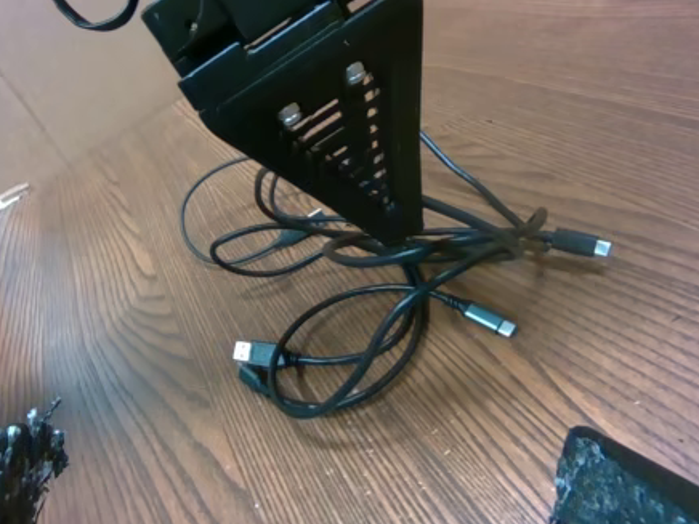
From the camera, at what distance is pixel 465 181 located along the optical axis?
41.0 cm

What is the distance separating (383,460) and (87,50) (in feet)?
2.52

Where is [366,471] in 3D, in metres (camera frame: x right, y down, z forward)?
(0.008, 0.105, 0.263)

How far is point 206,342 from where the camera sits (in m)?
0.38

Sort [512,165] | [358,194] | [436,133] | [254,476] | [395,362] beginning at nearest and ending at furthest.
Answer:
[358,194] < [254,476] < [395,362] < [512,165] < [436,133]

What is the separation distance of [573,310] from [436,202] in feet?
0.40

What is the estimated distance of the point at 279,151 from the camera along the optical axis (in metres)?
0.15

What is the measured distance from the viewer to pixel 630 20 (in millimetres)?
508

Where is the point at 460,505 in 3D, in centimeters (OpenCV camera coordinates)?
(4.9, 10.9, 23.7)

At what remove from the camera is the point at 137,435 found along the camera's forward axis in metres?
0.33

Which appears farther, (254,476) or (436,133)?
(436,133)

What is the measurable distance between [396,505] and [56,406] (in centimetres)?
28.2

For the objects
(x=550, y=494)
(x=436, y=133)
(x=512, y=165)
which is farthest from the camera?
(x=436, y=133)

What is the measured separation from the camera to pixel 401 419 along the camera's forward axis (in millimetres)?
278

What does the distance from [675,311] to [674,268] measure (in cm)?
3.0

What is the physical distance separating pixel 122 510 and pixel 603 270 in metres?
0.31

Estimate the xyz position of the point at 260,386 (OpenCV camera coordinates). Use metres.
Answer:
(-0.056, 0.078, 0.320)

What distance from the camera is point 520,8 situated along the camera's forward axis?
0.62 m

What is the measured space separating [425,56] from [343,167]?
19.79 inches

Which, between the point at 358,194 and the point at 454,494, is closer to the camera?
the point at 358,194

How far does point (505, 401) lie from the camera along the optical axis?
0.873 ft

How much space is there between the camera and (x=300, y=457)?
0.922 ft

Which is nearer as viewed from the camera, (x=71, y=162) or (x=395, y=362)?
(x=395, y=362)
